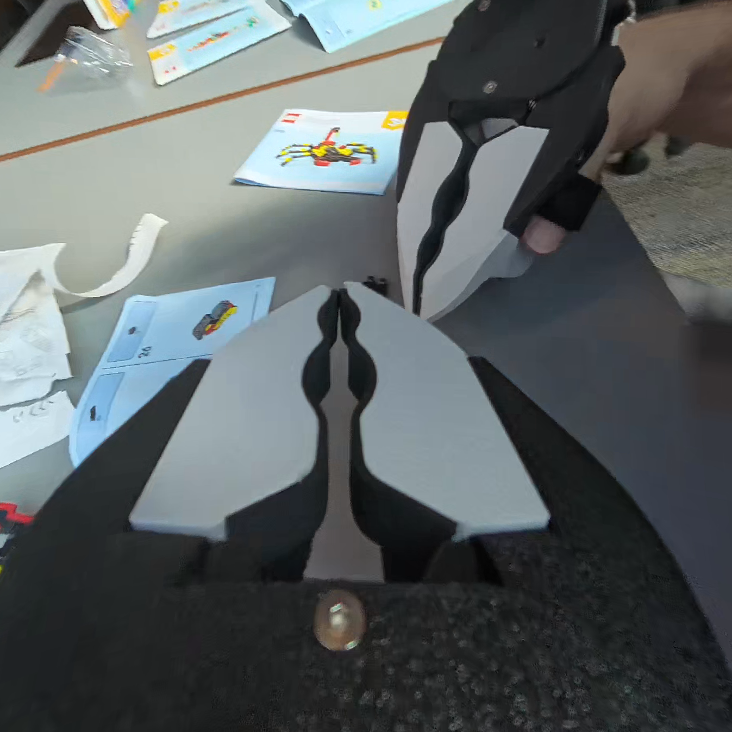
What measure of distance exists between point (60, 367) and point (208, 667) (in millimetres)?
286

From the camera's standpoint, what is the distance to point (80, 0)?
2.386 ft

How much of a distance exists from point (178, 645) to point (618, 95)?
231mm

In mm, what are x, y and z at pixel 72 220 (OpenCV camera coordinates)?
(-269, -136, 374)

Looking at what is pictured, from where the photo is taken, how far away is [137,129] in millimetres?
436

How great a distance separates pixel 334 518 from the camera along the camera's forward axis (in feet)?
0.688

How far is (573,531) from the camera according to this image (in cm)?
6.7

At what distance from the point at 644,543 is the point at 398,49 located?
0.486 metres

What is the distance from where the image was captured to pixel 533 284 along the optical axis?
0.250 m

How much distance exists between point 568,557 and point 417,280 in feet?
0.505

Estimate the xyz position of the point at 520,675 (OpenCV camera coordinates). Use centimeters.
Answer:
(1.6, 3.1, 5.0)

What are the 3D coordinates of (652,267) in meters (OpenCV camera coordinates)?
(0.154, -0.056, 0.240)

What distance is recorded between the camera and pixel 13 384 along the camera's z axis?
0.901 ft

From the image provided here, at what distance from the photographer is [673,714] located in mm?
49

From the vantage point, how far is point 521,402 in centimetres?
8.7

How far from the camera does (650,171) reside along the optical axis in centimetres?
120.0
